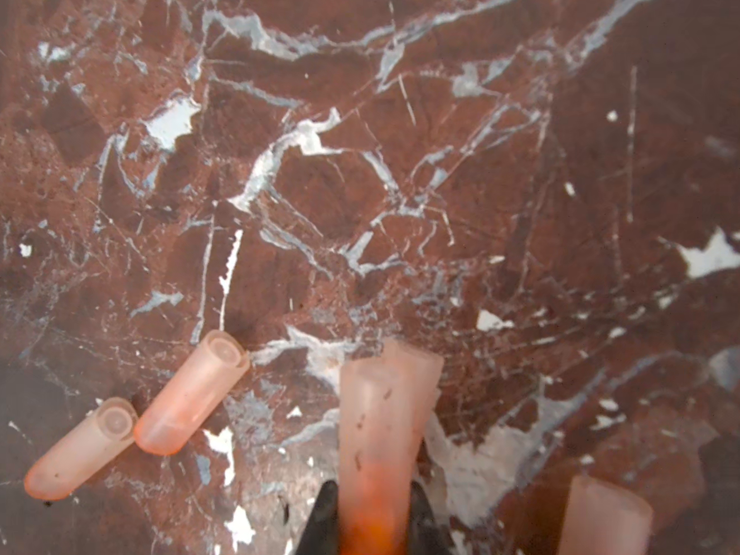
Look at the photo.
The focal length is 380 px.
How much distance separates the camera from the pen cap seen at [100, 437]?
115 millimeters
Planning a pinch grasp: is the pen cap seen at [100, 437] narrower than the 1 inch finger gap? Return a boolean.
True
